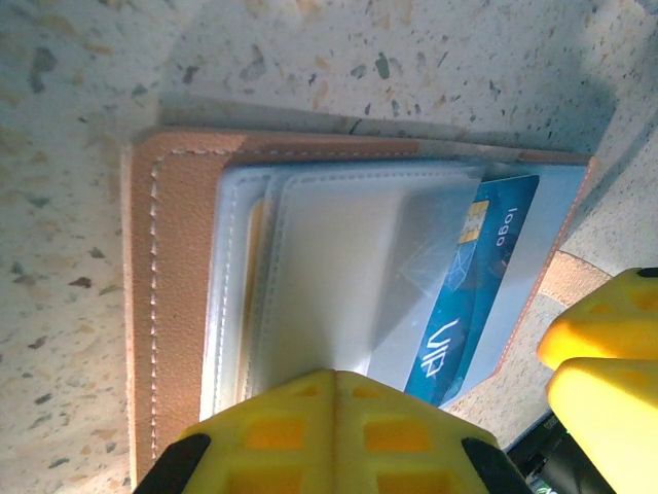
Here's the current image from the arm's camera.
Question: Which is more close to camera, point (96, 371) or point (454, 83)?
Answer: point (96, 371)

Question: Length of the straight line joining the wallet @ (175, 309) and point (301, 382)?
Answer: 3.2 cm

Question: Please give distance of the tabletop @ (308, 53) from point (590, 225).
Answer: 19.2 cm

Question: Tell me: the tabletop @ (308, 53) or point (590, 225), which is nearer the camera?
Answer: the tabletop @ (308, 53)

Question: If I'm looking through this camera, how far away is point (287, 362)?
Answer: 8.1 cm

